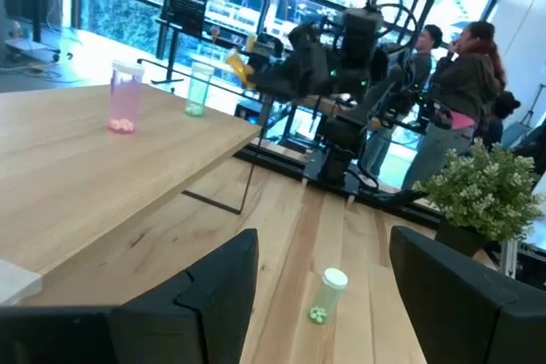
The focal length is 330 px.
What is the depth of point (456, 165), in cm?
55.0
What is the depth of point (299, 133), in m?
3.23
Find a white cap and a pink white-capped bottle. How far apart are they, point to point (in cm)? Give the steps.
White cap: at (336, 279), depth ≈ 35.2 cm
Pink white-capped bottle: at (126, 71), depth ≈ 28.2 cm
Difference in the image plane ≈ 27.6 cm
Depth difference = 35.2 − 28.2 = 7.0 cm
Distance = √(difference in the image plane² + depth difference²) = √(27.6² + 7.0²) = 28.5 cm
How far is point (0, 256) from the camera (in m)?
0.15
